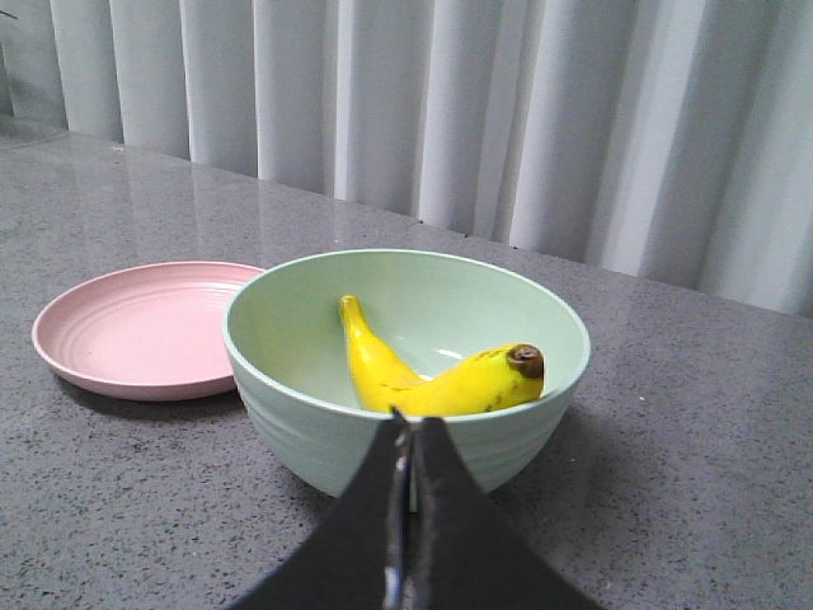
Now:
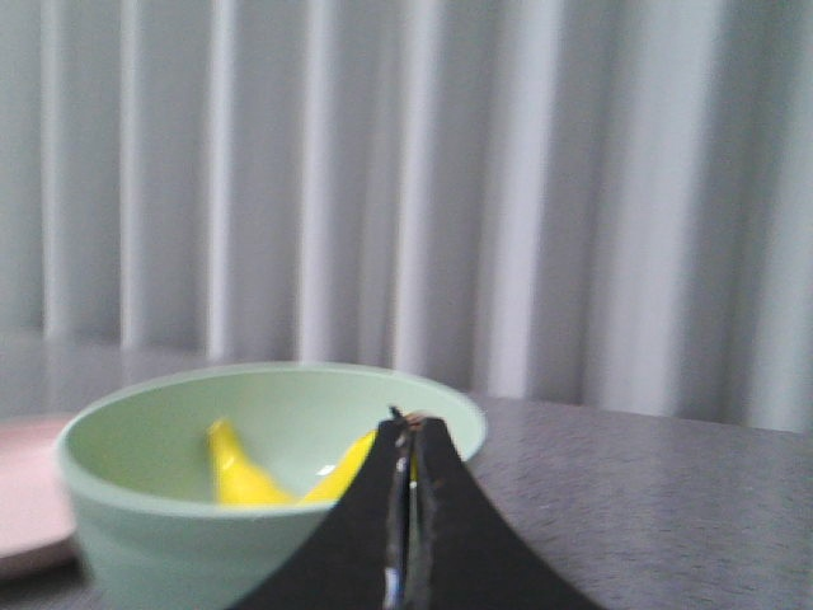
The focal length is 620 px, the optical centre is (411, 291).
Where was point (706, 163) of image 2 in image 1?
out of view
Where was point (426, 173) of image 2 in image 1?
[569, 27]
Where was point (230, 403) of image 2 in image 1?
[358, 278]
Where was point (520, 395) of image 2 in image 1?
[635, 273]
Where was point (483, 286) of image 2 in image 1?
[614, 157]
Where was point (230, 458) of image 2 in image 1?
[358, 330]
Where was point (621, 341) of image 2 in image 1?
[756, 231]
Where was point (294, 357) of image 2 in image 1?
[413, 210]
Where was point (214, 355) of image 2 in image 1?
[338, 198]
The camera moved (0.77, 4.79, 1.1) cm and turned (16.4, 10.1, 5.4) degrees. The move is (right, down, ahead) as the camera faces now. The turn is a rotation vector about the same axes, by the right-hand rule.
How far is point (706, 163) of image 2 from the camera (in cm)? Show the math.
Same point in image 1: out of view, so can't triangulate
Depth ≈ 60.7 cm
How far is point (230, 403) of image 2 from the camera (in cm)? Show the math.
Same point in image 1: (358, 278)
Lens distortion: small
Corrected for the turn = (358, 278) rotated by (-16.4, -10.1, -5.4) degrees = (248, 473)
Disparity in y = 473 − 403 = 70 px
Pixels from centre = 473 − 291 = 182 px
Depth = (focal length × move down − pixels from centre × move ahead) ÷ disparity = (620 × 4.79 − 182 × 1.1) ÷ 70 = (2969.8 − 200.2) ÷ 70 = 2769.6 ÷ 70 = 39.6 cm
